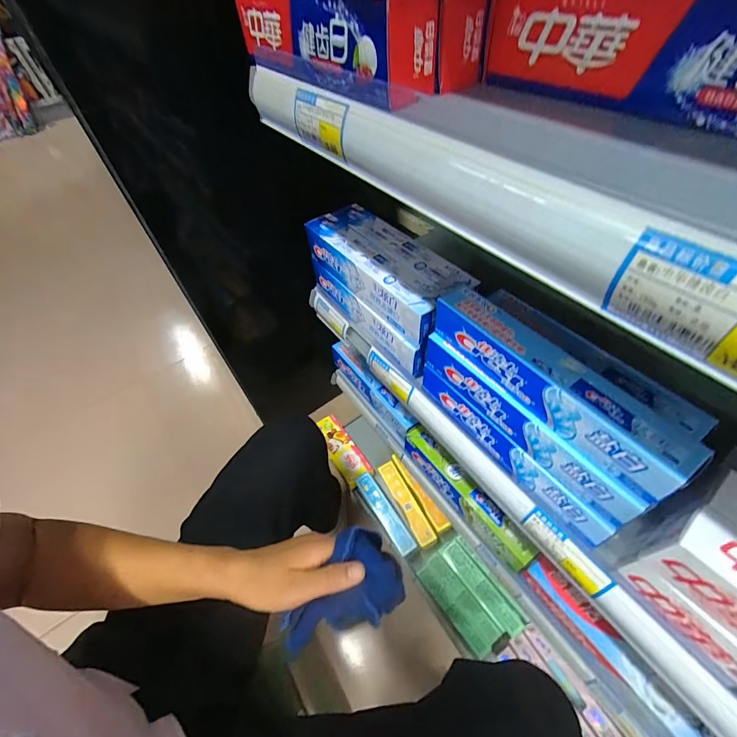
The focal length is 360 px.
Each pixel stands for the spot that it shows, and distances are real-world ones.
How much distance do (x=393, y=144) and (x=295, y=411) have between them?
135.8 cm

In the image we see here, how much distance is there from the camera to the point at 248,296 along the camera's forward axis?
1185mm

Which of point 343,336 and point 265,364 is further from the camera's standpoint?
point 265,364

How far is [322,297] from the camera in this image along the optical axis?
50.8 cm

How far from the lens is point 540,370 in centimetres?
25.2

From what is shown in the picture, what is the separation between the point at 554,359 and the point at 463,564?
18.50 inches

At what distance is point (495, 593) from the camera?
0.561m

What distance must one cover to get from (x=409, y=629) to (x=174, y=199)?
1.320m

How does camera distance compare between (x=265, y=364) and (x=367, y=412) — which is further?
(x=265, y=364)

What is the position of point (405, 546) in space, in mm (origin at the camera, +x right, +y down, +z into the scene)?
(65, 315, 637)

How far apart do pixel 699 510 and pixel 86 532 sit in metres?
0.479

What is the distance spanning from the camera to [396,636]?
2.428 ft

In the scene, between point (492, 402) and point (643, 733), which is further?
point (643, 733)

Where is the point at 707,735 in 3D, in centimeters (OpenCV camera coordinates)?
(30.6, 33.1, 32.5)

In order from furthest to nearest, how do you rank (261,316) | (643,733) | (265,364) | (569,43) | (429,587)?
(265,364)
(261,316)
(429,587)
(643,733)
(569,43)

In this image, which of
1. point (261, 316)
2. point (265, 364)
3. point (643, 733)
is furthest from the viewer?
point (265, 364)

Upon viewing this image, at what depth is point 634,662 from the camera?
0.358 m

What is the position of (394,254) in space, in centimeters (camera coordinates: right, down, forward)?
(2.8, -12.2, 38.6)

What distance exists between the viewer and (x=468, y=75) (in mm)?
235

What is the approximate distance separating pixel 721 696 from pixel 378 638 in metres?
0.656

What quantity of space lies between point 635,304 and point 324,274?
1.273ft

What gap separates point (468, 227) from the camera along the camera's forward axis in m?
0.194

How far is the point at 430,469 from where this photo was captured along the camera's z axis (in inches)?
20.42
